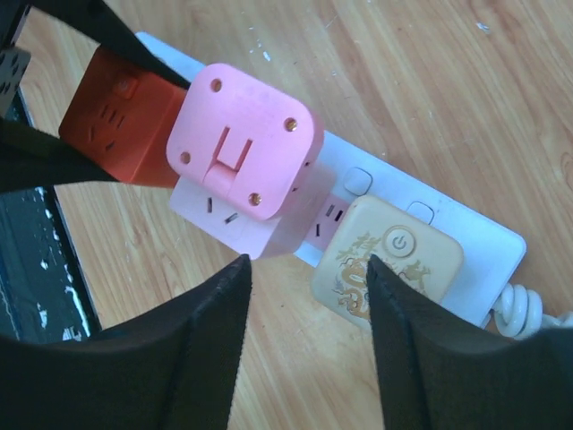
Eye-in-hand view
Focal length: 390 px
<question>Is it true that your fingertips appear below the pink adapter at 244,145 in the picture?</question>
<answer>Yes</answer>
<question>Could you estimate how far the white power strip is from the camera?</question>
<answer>About 21.7 cm</answer>
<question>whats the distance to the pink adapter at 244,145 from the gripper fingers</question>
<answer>About 6.0 cm</answer>
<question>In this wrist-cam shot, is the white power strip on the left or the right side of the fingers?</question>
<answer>Right</answer>
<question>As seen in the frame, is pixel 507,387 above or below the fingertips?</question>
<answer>Below</answer>
